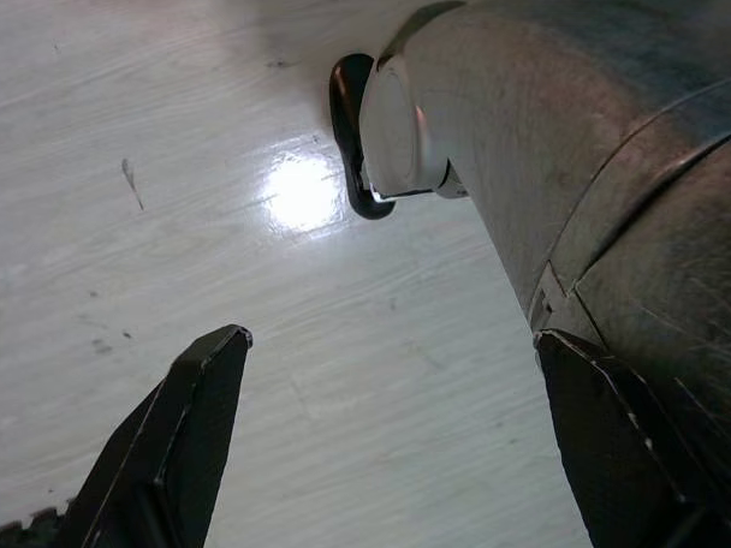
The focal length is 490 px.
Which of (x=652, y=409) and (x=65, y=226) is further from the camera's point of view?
(x=65, y=226)

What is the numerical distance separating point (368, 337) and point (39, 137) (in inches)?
17.44

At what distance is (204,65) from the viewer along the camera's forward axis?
0.53 m

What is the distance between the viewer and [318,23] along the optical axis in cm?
53.6

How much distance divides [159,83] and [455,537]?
78.3cm

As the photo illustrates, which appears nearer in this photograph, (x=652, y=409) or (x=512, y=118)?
(x=652, y=409)

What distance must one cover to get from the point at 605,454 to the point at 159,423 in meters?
0.07

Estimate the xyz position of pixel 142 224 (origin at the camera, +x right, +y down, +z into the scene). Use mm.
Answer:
(-261, -58, 571)

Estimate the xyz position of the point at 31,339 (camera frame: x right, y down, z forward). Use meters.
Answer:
(-0.410, 0.081, 0.595)

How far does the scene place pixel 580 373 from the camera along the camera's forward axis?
0.09m

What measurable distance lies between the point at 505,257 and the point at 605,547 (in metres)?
0.09

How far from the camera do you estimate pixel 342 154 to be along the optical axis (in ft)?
1.85

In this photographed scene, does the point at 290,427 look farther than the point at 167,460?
Yes

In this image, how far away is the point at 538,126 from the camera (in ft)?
0.41

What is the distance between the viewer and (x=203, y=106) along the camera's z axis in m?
0.54

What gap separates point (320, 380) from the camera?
0.66 meters

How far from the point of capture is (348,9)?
540mm
